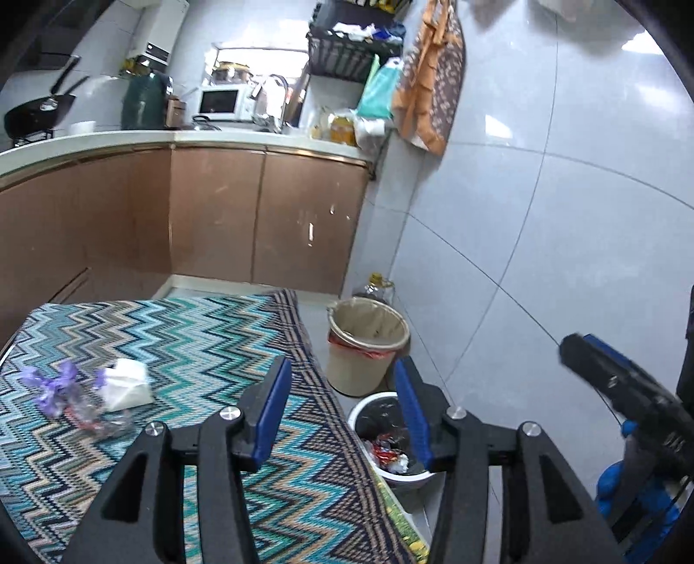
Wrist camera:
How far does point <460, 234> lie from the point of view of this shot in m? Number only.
0.66

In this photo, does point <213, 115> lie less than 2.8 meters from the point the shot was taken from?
yes

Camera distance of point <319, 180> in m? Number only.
1.07

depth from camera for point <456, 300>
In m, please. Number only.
0.65

